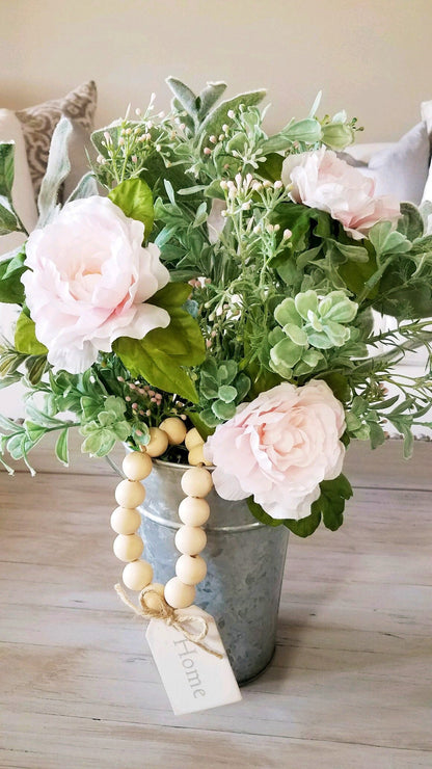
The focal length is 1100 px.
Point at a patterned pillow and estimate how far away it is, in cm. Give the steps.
Location: (48, 122)
Opposite edges: (27, 159), (91, 80)
Size in the image = √((91 - 27)² + (159 - 80)²) = 102 px
True size ≈ 21.3 cm
Distance from the camera = focal length · true size / size in the image = 1100 · 21.3 / 102 = 229.7 cm
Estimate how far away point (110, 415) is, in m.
0.808
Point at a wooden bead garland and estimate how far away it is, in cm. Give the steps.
Location: (186, 514)
Opposite edges: (151, 606), (169, 417)
Size in the image = √((169 - 151)² + (606 - 417)²) = 190 px
True size ≈ 14.7 cm
Distance from the camera = focal length · true size / size in the image = 1100 · 14.7 / 190 = 85.1 cm
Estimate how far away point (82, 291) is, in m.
0.724
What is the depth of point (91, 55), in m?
2.765
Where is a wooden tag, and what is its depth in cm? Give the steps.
Location: (192, 666)
Opposite edges: (159, 619), (218, 706)
Size in the image = √((218 - 159)² + (706 - 619)²) = 105 px
True size ≈ 8.2 cm
Distance from the camera = focal length · true size / size in the image = 1100 · 8.2 / 105 = 85.9 cm
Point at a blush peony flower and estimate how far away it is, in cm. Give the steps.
Location: (90, 282)
Opposite edges: (78, 371), (103, 199)
Size in the image = √((103 - 78)² + (371 - 199)²) = 174 px
True size ≈ 11.6 cm
Distance from the camera = focal length · true size / size in the image = 1100 · 11.6 / 174 = 73.3 cm
